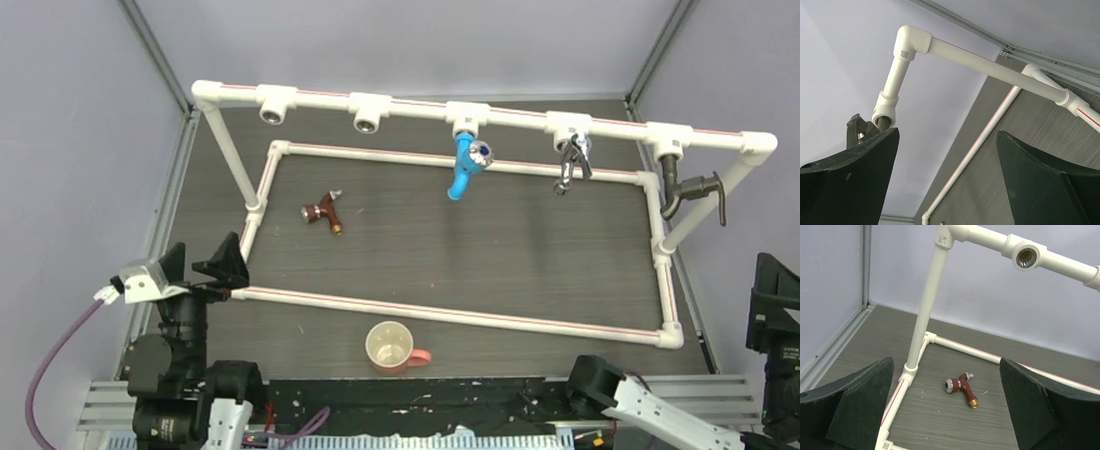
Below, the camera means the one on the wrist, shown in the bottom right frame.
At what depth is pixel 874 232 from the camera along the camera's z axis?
61.1 cm

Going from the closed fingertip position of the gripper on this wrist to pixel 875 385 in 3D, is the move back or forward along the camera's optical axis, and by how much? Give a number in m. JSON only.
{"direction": "back", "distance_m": 0.038}

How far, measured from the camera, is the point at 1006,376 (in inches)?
5.15

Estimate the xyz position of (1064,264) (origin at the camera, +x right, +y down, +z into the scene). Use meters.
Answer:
(0.177, -0.115, 0.282)

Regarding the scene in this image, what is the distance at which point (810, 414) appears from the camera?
6.0 centimetres

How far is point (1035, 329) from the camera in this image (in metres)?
0.834

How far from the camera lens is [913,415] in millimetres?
427

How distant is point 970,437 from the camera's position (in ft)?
1.392

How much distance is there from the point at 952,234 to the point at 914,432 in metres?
0.390

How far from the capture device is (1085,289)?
0.713 m

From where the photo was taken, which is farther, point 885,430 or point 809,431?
point 885,430

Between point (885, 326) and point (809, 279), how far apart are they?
0.270 m

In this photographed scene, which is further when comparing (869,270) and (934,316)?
(934,316)

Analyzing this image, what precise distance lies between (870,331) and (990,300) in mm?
470

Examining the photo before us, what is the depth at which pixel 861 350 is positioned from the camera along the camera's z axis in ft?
1.738

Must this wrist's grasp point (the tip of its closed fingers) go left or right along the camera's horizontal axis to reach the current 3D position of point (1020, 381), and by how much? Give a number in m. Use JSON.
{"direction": "right", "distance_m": 0.044}

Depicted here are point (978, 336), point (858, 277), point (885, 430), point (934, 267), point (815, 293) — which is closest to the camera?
point (934, 267)

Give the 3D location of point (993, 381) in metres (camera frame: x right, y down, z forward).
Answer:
(0.137, 0.137, 0.588)

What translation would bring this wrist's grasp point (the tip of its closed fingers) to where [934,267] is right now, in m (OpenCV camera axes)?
(-0.024, -0.140, 0.166)

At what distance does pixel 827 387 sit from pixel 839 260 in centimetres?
54.6

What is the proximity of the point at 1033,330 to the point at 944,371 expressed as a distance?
50.2cm

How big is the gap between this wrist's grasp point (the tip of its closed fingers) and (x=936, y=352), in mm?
468

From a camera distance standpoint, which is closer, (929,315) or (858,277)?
(929,315)

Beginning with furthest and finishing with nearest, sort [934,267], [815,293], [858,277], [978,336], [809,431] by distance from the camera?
[978,336]
[858,277]
[815,293]
[934,267]
[809,431]

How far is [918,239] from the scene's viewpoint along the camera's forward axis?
0.622 metres

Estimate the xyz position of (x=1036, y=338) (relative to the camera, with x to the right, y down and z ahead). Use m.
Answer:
(0.406, -0.002, 0.864)
